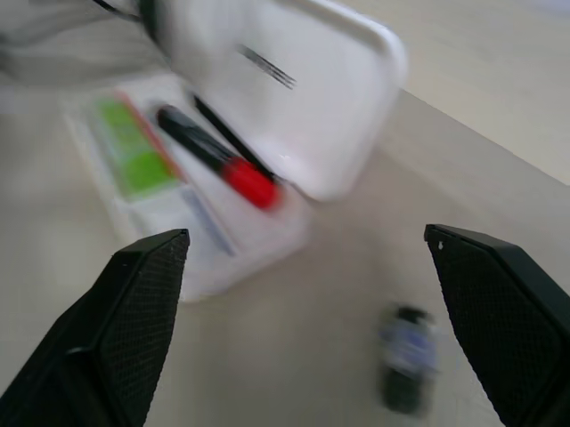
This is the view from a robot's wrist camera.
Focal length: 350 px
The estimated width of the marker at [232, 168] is 0.6 inches.
